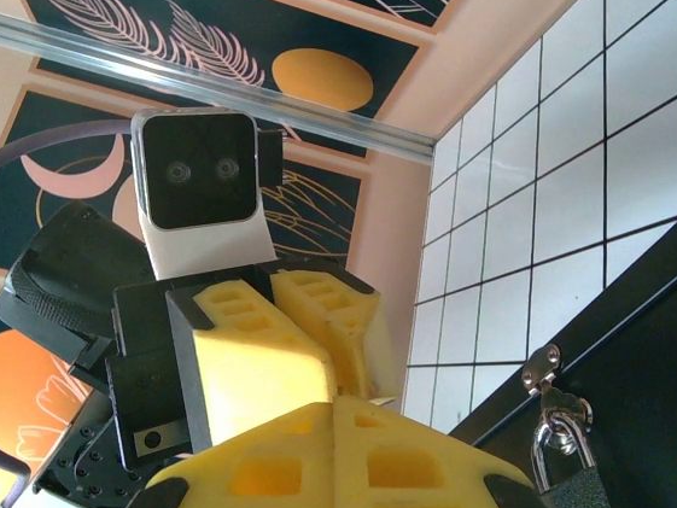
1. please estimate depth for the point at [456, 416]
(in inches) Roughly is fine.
23 in
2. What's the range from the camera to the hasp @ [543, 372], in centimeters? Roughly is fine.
18 cm
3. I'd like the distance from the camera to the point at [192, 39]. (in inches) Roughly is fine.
30 in
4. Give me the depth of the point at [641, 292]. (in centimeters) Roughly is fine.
14 cm
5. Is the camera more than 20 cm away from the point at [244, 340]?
no
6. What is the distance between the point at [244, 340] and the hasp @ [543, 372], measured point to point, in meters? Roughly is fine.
0.12 m
